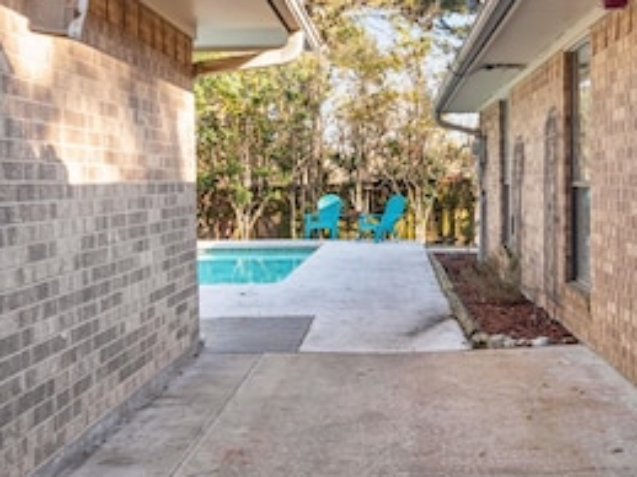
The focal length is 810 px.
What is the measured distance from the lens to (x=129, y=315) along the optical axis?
17.4 ft

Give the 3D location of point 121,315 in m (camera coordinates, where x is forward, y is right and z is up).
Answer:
(5.15, -1.21, -0.47)

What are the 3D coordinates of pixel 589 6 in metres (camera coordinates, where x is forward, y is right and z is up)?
(6.00, 2.09, 1.80)

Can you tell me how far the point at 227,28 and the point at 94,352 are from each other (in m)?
3.24

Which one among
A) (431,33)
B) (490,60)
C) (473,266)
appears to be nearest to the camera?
(490,60)

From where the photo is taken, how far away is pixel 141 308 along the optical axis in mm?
5538

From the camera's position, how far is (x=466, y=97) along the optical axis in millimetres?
12343

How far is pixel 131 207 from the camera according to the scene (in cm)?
539

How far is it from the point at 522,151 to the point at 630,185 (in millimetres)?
4854

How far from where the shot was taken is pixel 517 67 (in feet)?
31.0

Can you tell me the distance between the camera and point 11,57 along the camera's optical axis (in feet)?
12.2

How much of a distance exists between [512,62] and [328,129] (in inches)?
430

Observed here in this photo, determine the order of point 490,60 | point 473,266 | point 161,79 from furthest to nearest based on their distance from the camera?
point 473,266 → point 490,60 → point 161,79

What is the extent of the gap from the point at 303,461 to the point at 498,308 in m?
5.63

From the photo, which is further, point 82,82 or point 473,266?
point 473,266

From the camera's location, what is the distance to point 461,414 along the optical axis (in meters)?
4.91

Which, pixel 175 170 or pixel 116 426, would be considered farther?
pixel 175 170

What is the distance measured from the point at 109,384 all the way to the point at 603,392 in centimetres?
314

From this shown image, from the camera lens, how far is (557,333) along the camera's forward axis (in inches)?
301

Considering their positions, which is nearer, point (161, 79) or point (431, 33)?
point (161, 79)

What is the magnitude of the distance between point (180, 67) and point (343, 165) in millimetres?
13363

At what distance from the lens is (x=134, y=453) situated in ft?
14.7

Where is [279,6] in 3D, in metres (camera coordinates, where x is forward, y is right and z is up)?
(5.60, -0.27, 1.63)
